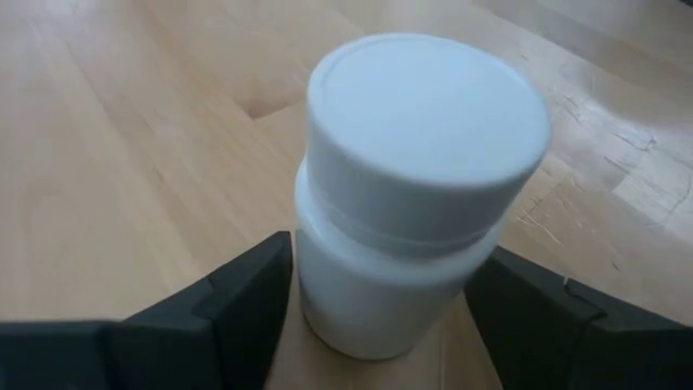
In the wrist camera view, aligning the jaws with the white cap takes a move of 0.002 metres to the right and 0.046 metres up.
